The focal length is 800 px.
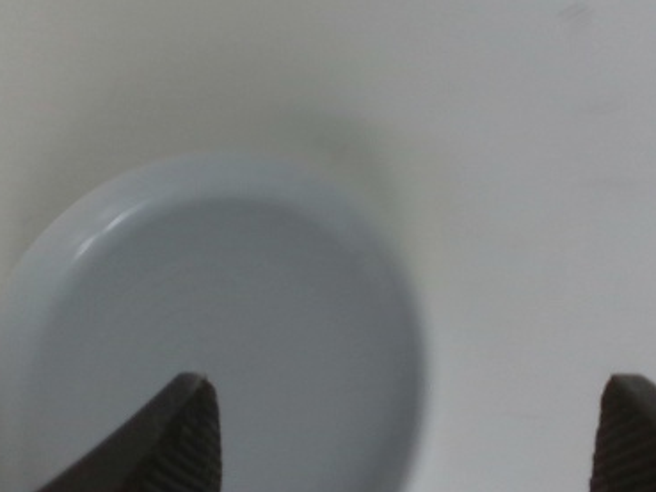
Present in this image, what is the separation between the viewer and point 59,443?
318mm

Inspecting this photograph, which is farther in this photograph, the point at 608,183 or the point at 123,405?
the point at 123,405

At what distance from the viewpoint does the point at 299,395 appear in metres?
0.312

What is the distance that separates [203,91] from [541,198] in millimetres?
152

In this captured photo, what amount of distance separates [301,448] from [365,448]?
0.026 metres

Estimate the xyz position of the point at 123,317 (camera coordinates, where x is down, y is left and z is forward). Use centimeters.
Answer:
(2.9, 8.3, 33.2)

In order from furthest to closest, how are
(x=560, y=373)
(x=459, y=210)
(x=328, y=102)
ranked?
(x=328, y=102) > (x=459, y=210) > (x=560, y=373)

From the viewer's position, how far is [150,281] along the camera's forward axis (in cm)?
33.4

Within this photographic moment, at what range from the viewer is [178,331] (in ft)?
1.070

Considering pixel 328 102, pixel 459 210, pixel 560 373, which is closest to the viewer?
pixel 560 373

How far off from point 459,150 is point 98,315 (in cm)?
16.2

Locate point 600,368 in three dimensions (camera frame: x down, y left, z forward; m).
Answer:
(0.044, -0.097, 0.287)

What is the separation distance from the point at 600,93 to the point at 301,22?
0.425 feet

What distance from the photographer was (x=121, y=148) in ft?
1.168

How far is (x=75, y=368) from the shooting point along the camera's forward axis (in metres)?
0.330

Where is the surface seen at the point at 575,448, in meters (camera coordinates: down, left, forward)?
(0.071, -0.087, 0.284)

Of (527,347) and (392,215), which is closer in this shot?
(527,347)

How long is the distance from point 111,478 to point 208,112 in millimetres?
277

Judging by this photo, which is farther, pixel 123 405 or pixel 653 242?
pixel 123 405

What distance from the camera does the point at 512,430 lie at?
0.953 feet

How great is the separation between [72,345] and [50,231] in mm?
51

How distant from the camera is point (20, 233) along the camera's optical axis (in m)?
0.360

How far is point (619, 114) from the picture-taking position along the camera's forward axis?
0.999ft
